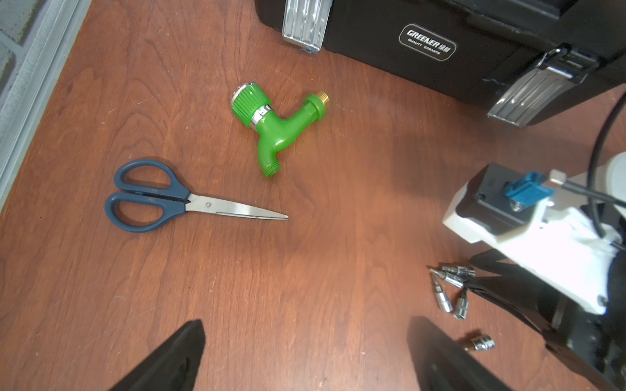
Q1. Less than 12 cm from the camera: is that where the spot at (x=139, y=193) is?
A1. No

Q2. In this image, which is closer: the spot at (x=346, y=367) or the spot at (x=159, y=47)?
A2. The spot at (x=346, y=367)

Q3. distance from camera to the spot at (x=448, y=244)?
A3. 24.6 cm

